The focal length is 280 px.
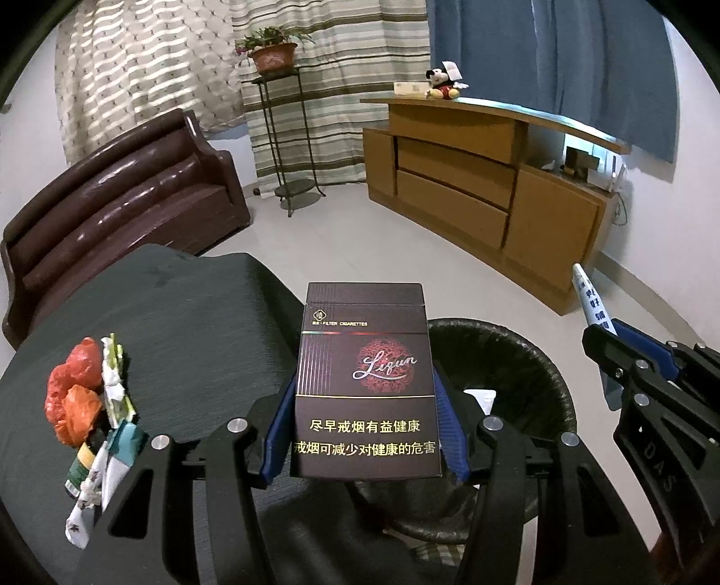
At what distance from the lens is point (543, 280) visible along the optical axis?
0.874 m

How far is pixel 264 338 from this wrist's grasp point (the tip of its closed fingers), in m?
0.086

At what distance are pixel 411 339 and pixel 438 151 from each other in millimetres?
1137

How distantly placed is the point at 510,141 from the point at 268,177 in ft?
5.639

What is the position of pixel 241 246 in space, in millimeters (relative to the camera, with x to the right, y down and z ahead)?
(-708, -323, 1452)

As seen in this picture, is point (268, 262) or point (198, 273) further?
point (268, 262)

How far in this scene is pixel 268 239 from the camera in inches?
57.79

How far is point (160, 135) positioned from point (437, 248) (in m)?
1.986

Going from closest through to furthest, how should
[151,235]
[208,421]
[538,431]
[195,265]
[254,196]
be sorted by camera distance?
1. [208,421]
2. [538,431]
3. [195,265]
4. [151,235]
5. [254,196]

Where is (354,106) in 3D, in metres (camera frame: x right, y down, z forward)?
(-0.069, -1.296, 1.486)

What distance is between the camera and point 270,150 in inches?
67.18

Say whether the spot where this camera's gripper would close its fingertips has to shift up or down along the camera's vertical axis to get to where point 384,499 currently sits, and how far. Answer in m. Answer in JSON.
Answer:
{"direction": "down", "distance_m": 0.123}

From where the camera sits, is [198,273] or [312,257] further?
[312,257]

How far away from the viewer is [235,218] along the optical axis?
1.510 metres

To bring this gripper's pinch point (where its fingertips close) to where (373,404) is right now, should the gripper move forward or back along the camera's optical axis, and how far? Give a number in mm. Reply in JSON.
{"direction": "back", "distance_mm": 37}

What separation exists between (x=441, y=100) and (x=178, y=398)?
43.26 inches

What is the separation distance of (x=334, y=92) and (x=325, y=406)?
6.423 feet

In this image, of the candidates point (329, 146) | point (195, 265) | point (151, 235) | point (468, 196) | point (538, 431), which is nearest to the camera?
point (538, 431)

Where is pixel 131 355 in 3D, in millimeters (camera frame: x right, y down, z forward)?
(-205, 46, 175)

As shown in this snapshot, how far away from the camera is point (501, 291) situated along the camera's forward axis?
0.994 metres

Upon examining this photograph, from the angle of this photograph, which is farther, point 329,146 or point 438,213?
point 329,146

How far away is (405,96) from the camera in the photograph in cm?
101.4

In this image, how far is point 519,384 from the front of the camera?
27.7 centimetres

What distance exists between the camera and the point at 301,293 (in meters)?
1.114

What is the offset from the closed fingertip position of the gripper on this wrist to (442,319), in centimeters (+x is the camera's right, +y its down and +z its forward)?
(8.9, -1.6, 17.7)

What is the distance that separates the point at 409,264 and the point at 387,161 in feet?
1.943

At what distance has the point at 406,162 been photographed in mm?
1204
